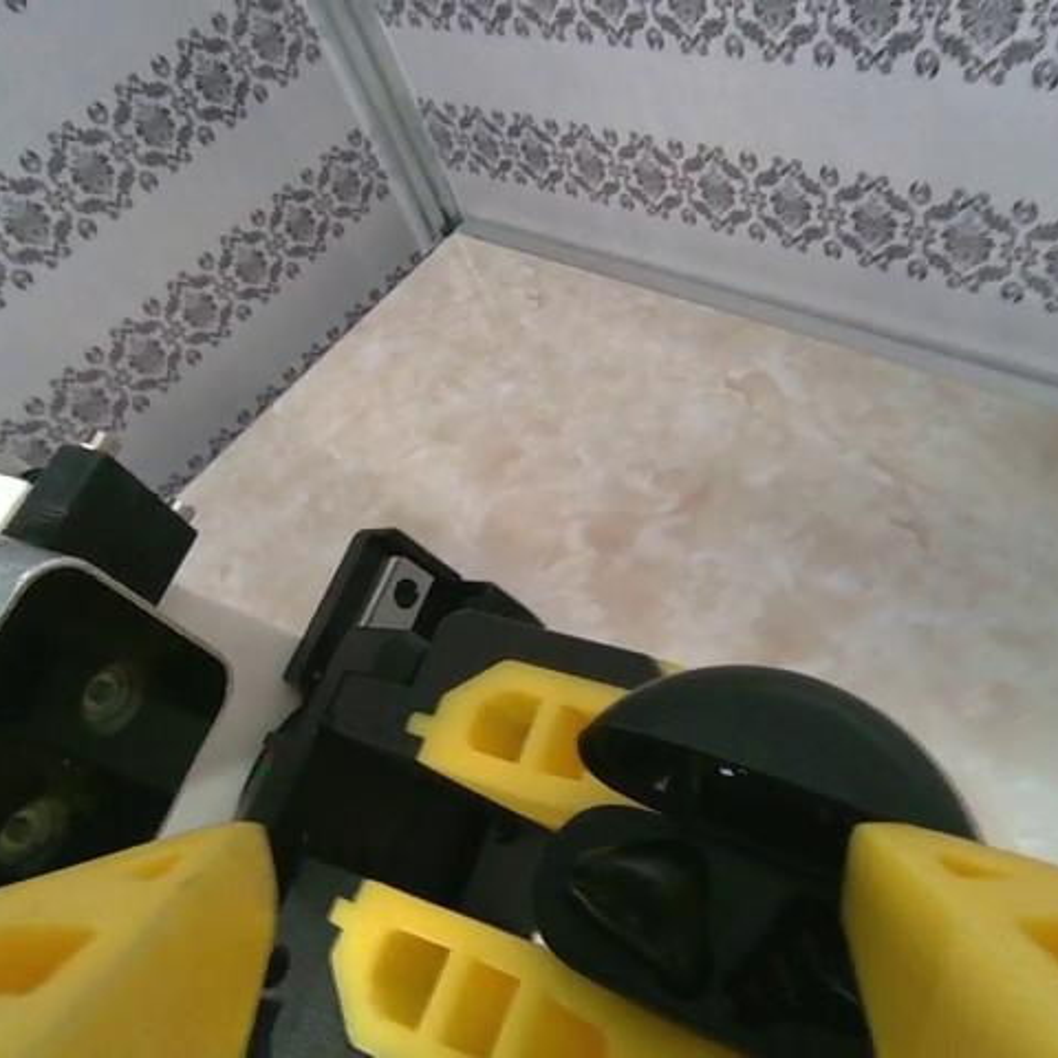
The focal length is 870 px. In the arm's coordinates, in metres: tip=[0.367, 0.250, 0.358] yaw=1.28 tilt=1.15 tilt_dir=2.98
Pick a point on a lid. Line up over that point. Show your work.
Lid: pixel (763, 754)
Going straight down, the gripper lands at: (587, 893)
Gap right in the picture ≈ 0.022 m
Gap up in the picture ≈ 0.009 m
Picture right, in the arm's axes = (cos(yaw), sin(yaw)) = (cos(1.28), sin(1.28)) = (0.287, 0.958)
Picture up, in the arm's axes = (-sin(yaw), cos(yaw)) = (-0.958, 0.287)
Move = gap right × picture right + gap up × picture up = 0.022 × (0.287, 0.958) + 0.009 × (-0.958, 0.287) = (-0.002, 0.024) m
Goal = tip + move = (0.367, 0.250) + (-0.002, 0.024) = (0.365, 0.274) m
Distance to move = √((-0.002)² + 0.024²) = 0.024 m
Already lined up (within 0.02 m)? 0.024 ≥ 0.02, so no
